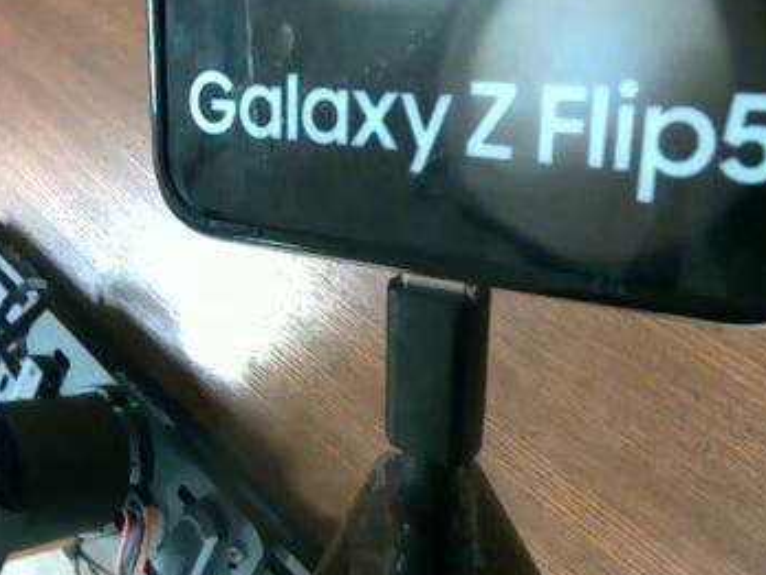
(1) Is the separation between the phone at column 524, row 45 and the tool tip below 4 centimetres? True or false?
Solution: False
